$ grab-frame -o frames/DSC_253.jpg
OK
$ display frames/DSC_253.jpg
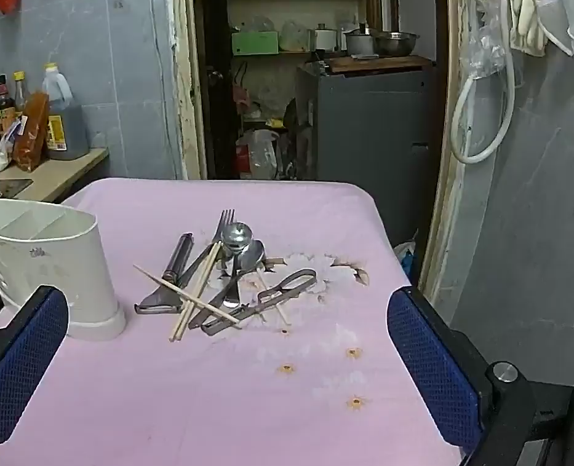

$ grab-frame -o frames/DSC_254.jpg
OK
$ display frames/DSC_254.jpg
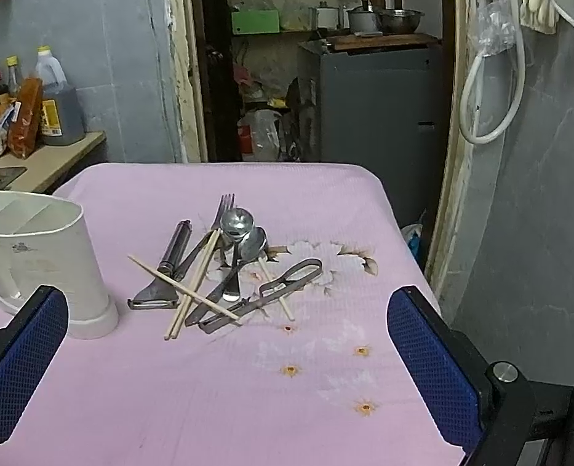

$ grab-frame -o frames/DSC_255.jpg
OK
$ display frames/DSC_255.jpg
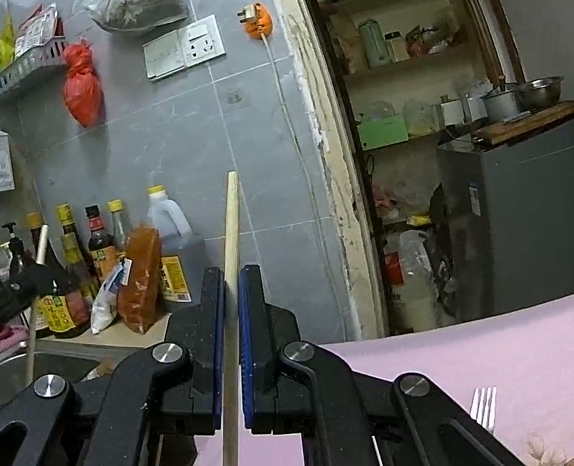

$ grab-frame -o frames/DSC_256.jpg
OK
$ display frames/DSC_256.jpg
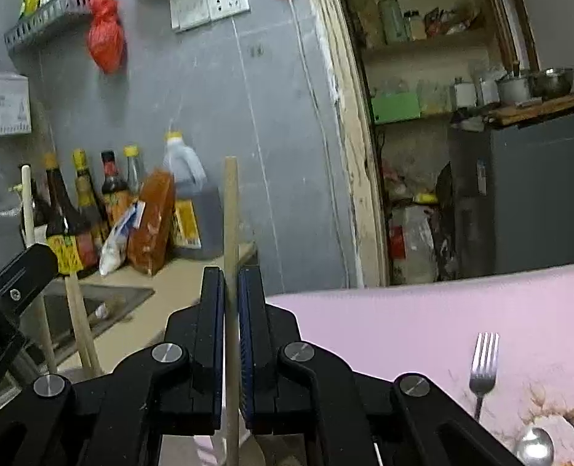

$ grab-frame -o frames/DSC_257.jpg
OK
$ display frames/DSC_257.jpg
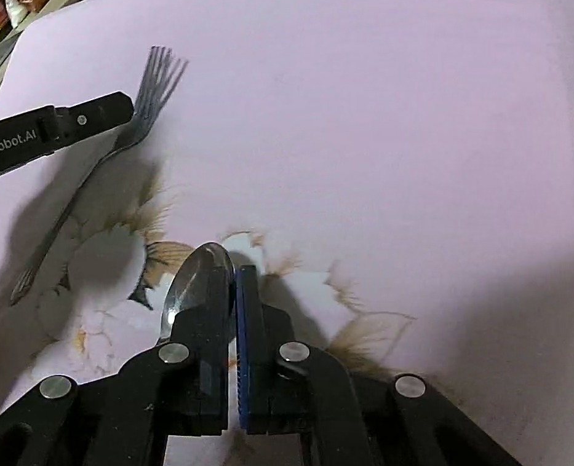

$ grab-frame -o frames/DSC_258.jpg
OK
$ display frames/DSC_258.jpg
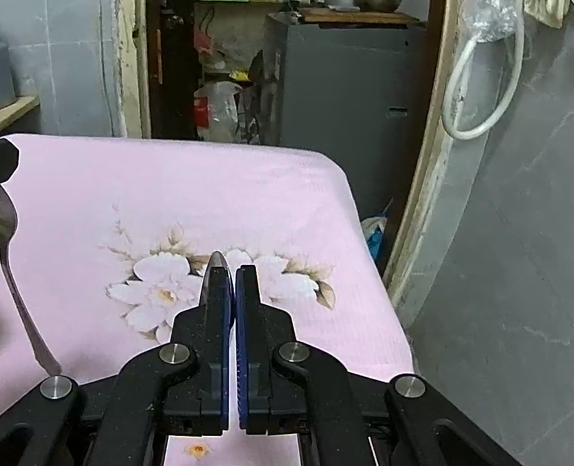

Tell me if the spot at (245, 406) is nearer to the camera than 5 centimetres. no
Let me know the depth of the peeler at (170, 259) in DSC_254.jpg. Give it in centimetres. 43.7 centimetres
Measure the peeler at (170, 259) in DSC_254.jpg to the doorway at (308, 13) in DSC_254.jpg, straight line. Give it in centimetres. 186.5 centimetres
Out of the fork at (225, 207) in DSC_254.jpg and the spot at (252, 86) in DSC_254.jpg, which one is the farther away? the spot at (252, 86) in DSC_254.jpg
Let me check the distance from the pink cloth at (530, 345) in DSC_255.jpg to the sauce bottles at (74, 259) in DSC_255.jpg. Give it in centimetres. 82.4 centimetres
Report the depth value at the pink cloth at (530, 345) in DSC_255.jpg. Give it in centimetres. 33.6 centimetres
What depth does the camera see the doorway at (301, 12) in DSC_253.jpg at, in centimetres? 191.4 centimetres
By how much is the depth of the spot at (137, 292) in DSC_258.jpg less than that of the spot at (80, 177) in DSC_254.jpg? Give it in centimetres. 24.5 centimetres
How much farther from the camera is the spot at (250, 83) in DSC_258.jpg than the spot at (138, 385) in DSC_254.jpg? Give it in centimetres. 144.8 centimetres
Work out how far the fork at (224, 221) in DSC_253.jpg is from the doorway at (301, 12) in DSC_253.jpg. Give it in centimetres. 183.7 centimetres
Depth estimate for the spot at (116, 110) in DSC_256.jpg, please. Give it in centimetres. 77.9 centimetres
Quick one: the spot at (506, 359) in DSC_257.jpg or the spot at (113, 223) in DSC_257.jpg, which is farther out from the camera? the spot at (113, 223) in DSC_257.jpg
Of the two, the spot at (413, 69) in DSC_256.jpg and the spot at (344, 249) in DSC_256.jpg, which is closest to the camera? the spot at (344, 249) in DSC_256.jpg
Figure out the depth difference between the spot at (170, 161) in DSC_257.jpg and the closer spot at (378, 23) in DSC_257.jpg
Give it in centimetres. 2.6 centimetres
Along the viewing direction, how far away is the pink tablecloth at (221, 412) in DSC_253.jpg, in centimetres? 29.1 centimetres
